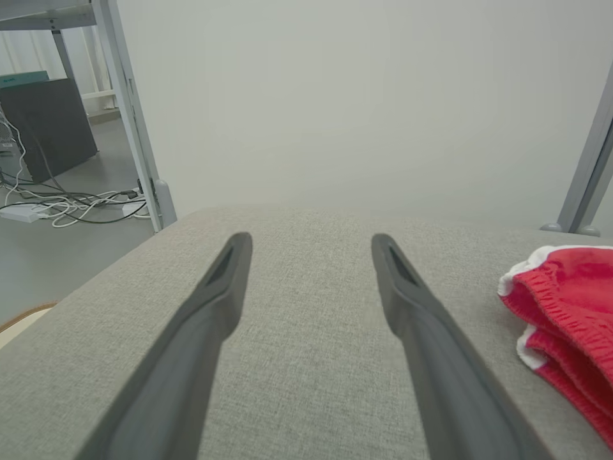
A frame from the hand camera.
Q: Ranking the point at (456,104) and the point at (269,69) by distance from the camera, which comes out farther? Use a full sentence.
A: For the point at (456,104) versus the point at (269,69), the deeper object is the point at (269,69).
Q: Need depth of the point at (0,429) from the camera. [centimeters] Use a full sentence.
A: Along the camera's viewing axis, the point at (0,429) is 19.3 cm out.
Q: Please report the distance between the lens and the point at (437,155). [centimeters] Use a full sentence.
A: The point at (437,155) is at a depth of 62.4 cm.
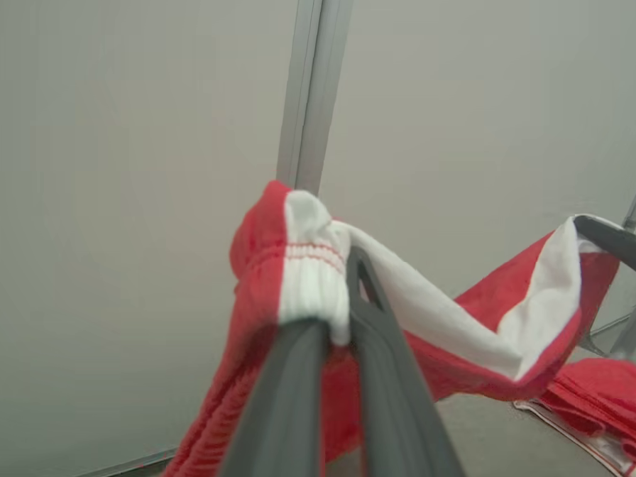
Q: Ranking the pale wall at (70,166) and the point at (527,89) by distance from the camera, which comes out farther? Use a full sentence.
A: For the pale wall at (70,166) versus the point at (527,89), the deeper object is the point at (527,89).
Q: Need depth of the point at (194,13) from the camera. [centimeters] Use a full sentence.
A: Along the camera's viewing axis, the point at (194,13) is 35.2 cm out.
Q: Please report the distance between the lens and the point at (129,233). [centimeters] Use a full sentence.
A: The point at (129,233) is at a depth of 41.8 cm.
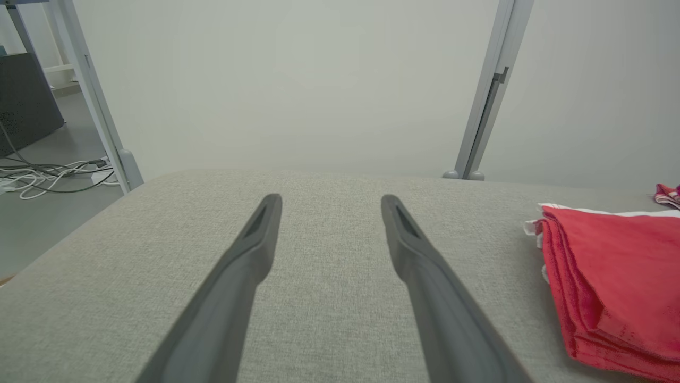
Q: Ranking the garment at (611,276) and the point at (184,47) by distance from the camera, which comes out farther? Use a full sentence.
A: For the garment at (611,276) versus the point at (184,47), the deeper object is the point at (184,47).
Q: Need depth of the point at (315,357) from the camera. [centimeters] Use a full sentence.
A: Along the camera's viewing axis, the point at (315,357) is 18.0 cm out.
Q: Please report the distance between the lens and the point at (377,39). [centimeters] Use a full sentence.
A: The point at (377,39) is at a depth of 57.1 cm.
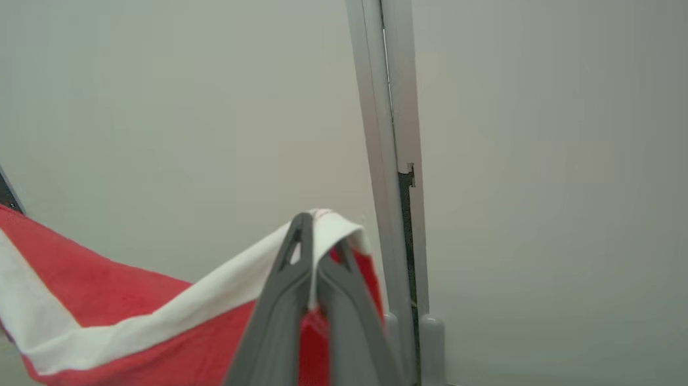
Q: Ranking the grey post at (388,170) and the point at (124,183) by distance from the camera, which comes out farther? Use a full sentence.
A: For the grey post at (388,170) versus the point at (124,183), the deeper object is the point at (124,183).
Q: Need depth of the point at (591,192) from the camera. [centimeters] Use a full sentence.
A: Along the camera's viewing axis, the point at (591,192) is 39.5 cm out.
Q: Please report the distance between the lens and the point at (160,218). [centimeters] Use a full sentence.
A: The point at (160,218) is at a depth of 60.5 cm.
